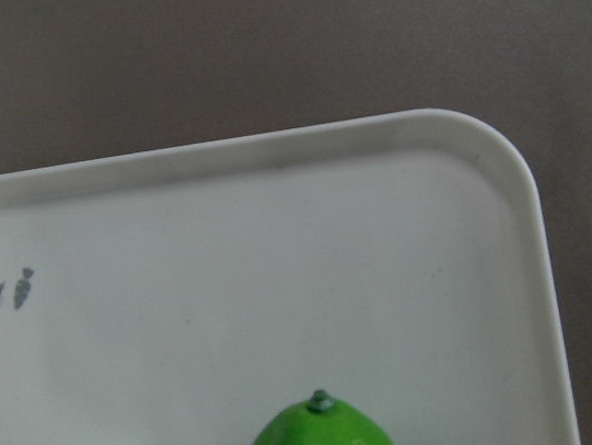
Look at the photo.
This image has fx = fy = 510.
range to the surface at [525, 182] (metres) ... 0.164
range to the surface at [348, 423] (metres) ... 0.138
range to the surface at [44, 190] (metres) ... 0.206
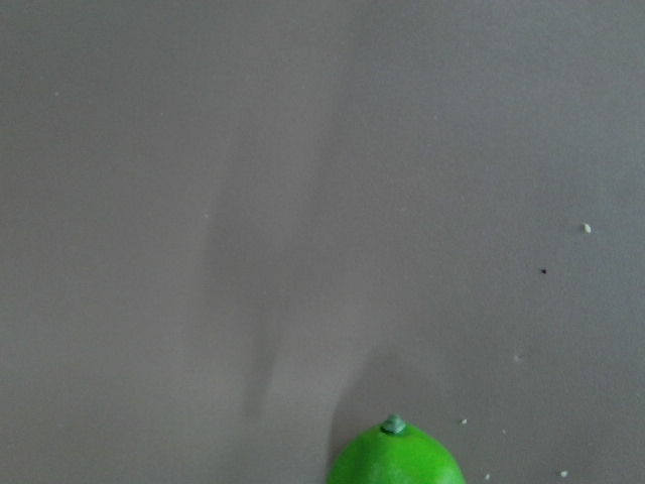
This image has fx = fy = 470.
range to the surface at [373, 401] (metres) ... 0.183
range to the surface at [341, 76] (metres) ... 0.189
range to the surface at [182, 92] (metres) ... 0.198
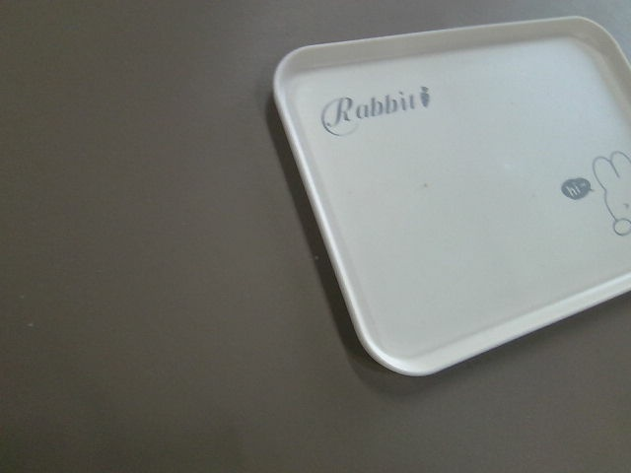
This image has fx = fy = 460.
range to the surface at [248, 310] (metres) ... 0.250
range to the surface at [63, 158] (metres) ... 0.252
range to the surface at [54, 124] (metres) ... 0.256
